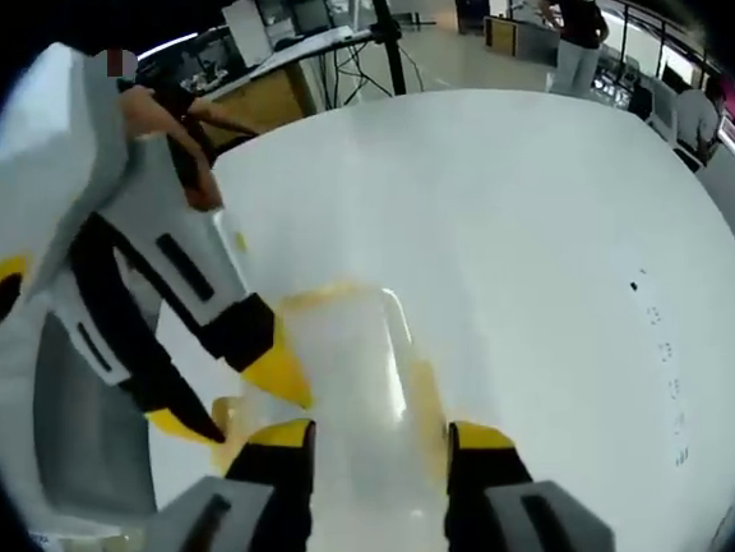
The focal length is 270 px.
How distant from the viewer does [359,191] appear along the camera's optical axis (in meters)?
0.315

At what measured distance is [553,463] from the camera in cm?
13.0

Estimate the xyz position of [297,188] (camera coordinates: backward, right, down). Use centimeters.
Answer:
(-34.8, -9.6, -12.1)

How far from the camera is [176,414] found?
0.096 metres

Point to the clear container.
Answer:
(364, 400)

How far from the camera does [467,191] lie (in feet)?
0.926

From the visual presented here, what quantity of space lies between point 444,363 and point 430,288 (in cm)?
6.8

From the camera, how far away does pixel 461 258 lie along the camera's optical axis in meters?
0.239

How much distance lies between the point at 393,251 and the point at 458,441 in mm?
199

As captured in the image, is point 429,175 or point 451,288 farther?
point 429,175

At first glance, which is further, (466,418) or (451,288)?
(451,288)

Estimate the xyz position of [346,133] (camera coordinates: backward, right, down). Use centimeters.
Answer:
(-40.6, -3.7, -24.0)

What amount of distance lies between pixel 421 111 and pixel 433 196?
237mm

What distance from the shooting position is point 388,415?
183 mm

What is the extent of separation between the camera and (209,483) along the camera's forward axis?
0.044 meters

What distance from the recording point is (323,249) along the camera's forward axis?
10.91 inches

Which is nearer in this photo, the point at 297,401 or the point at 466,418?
the point at 297,401

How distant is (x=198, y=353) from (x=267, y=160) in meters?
0.337
